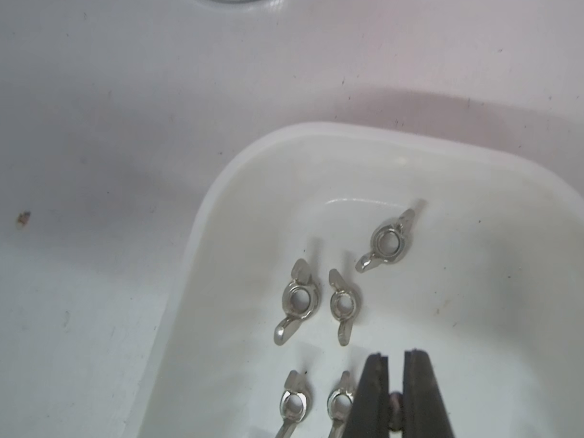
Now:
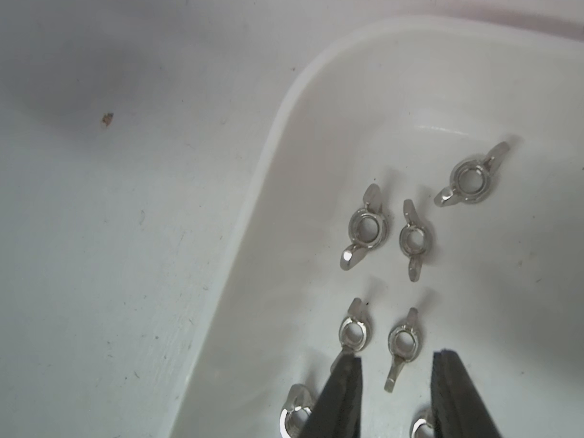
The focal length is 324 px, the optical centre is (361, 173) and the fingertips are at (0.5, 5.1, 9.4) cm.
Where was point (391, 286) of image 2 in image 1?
[326, 351]
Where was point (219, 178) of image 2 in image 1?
[150, 268]
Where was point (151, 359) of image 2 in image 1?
out of view
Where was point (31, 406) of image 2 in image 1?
out of view
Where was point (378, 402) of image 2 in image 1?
out of view
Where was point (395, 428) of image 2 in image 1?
out of view
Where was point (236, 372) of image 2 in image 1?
out of view
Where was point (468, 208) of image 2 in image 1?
[389, 267]
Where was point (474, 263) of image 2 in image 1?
[399, 315]
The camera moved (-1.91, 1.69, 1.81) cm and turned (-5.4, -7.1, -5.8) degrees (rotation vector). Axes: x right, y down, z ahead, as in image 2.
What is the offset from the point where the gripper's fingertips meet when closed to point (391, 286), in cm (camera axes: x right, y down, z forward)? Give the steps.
Same point in image 1: (326, 351)
Lens distortion: small
Without the rotation = (326, 351) rotated by (5.4, 7.1, 5.8) degrees = (352, 310)
Disparity in x = 352 − 391 = -39 px
Pixels from centre = 352 − 361 = -9 px
Depth = (focal length × move right − pixels from centre × move ahead) ÷ disparity = (324 × (-1.91) − (-9) × 1.81) ÷ (-39) = (-618.84 − (-16.29)) ÷ (-39) = -602.55 ÷ (-39) = 15.4 cm
Right of the camera ≈ 1.4 cm
Down from the camera ≈ 5.1 cm
From the fingertips = (right, down, depth) − fingertips = (1.4, 5.1, 15.4) − (0.5, 5.1, 9.4) = (0.9, 0.0, 6.0) cm
Between the fingers? no
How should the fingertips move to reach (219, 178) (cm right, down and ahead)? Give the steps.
Same point in image 1: (150, 268)
Lens distortion: small, but non-square pixels can throw off triangulation
Depth by eye ≈ 17.7 cm
Right of the camera = (x − centre x) × depth ÷ focal length = (219 − 361) × 17.7 ÷ 324 = -7.8 cm
Down from the camera = (y − centre y) × depth ÷ focal length = (178 − 173) × 17.7 ÷ 324 = 0.3 cm
From the fingertips = (right, down, depth) − fingertips = (-7.8, 0.3, 17.7) − (0.5, 5.1, 9.4) = (-8.3, -4.8, 8.3) cm
Between the fingers? no
